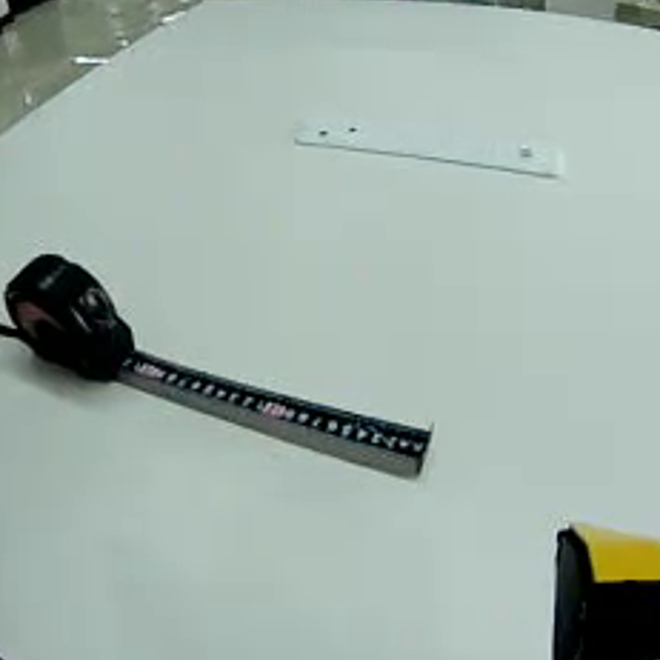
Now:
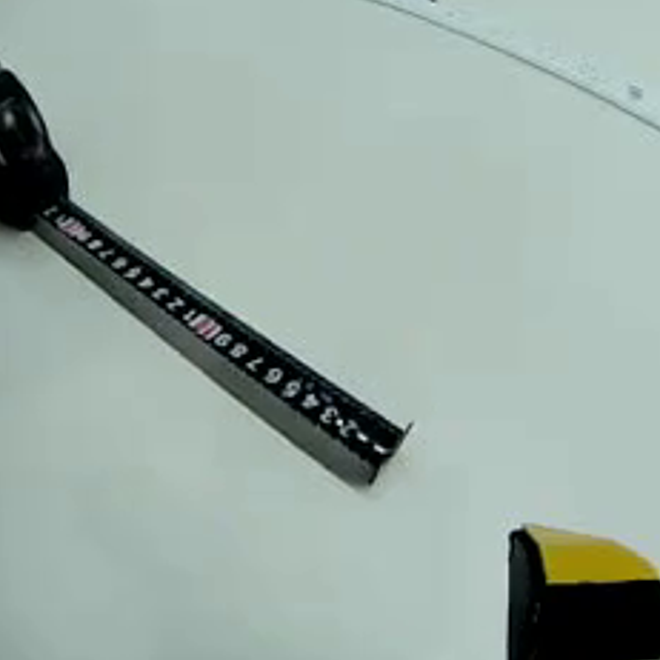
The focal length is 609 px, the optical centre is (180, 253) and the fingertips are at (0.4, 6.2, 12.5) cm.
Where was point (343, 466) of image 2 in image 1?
[397, 467]
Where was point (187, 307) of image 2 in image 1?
[256, 400]
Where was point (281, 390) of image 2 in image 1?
[341, 433]
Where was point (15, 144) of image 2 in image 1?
[94, 318]
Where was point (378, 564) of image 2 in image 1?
[427, 534]
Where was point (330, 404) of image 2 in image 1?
[375, 431]
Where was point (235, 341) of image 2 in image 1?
[298, 412]
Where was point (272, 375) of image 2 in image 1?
[331, 426]
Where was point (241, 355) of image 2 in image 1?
[306, 420]
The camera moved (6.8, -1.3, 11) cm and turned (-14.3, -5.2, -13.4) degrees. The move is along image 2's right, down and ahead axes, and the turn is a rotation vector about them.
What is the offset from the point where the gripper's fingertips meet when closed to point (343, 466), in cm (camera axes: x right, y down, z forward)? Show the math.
Match in image 1: (397, 467)
Lens distortion: too large to triangulate
Depth by eye ≈ 23.6 cm
Right of the camera ≈ 6.8 cm
Down from the camera ≈ 8.9 cm
Offset = (right, down, depth) − fingertips = (6.8, 8.9, 23.6) − (0.4, 6.2, 12.5) = (6.4, 2.7, 11.1) cm
Between the fingers? no
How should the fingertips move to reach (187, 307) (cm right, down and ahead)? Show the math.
Match in image 1: (256, 400)
Lens distortion: small
Corrected for the turn = (256, 400) rotated by (14.3, 5.2, 13.4) degrees = (291, 267)
Parallax in x = 291 − 187 = 104 px
Pixels from centre = 291 − 180 = 111 px
Depth = (focal length × move right − pixels from centre × move ahead) / parallax = (609 × 6.8 − 111 × 11) / 104 = (4141.2 − 1221) / 104 = 2920.2 / 104 = 28.1 cm
Right of the camera = (x − centre x) × depth / focal length = (187 − 180) × 28.1 / 609 = 0.3 cm
Down from the camera = (y − centre y) × depth / focal length = (307 − 253) × 28.1 / 609 = 2.5 cm
Offset = (right, down, depth) − fingertips = (0.3, 2.5, 28.1) − (0.4, 6.2, 12.5) = (-0.1, -3.7, 15.6) cm
Between the fingers? no
